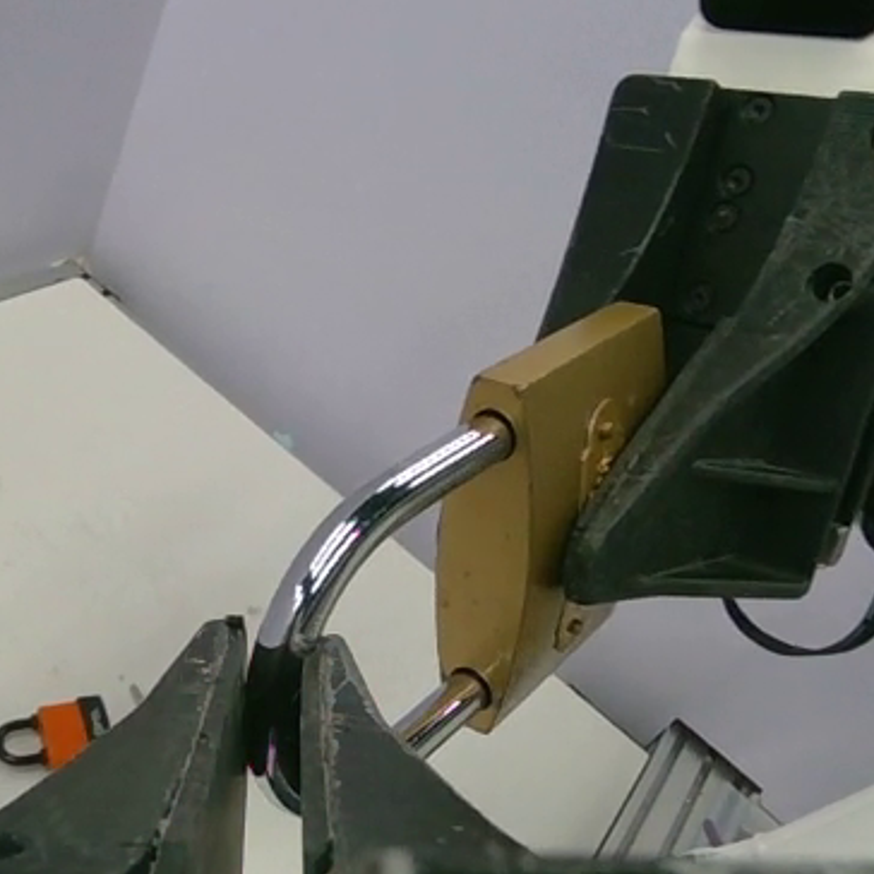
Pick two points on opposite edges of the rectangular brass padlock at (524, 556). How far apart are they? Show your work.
Actual span ~ 7.2 cm
Edge pixels: (483, 731), (581, 320)
Span in pixels = sqrt((581 - 483)**2 + (731 - 320)**2) = 423 px
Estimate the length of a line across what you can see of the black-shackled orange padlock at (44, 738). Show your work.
Actual span ~ 7.1 cm
Edge pixels: (0, 760), (104, 711)
Span in pixels = sqrt((104 - 0)**2 + (760 - 711)**2) = 115 px
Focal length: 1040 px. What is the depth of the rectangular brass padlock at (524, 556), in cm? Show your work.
Depth = focal length * actual span / span in pixels = 1040 * 7.2 / 423 = 17.7 cm
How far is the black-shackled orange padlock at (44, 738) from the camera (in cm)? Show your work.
Depth = focal length * actual span / span in pixels = 1040 * 7.1 / 115 = 64.2 cm
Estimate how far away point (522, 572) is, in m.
0.166
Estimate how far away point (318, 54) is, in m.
0.856
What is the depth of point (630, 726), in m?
0.943
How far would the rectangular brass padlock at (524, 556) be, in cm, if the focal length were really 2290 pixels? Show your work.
Depth = focal length * actual span / span in pixels = 2290 * 7.2 / 423 = 39.0 cm
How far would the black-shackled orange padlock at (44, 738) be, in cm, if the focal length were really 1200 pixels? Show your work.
Depth = focal length * actual span / span in pixels = 1200 * 7.1 / 115 = 74.1 cm
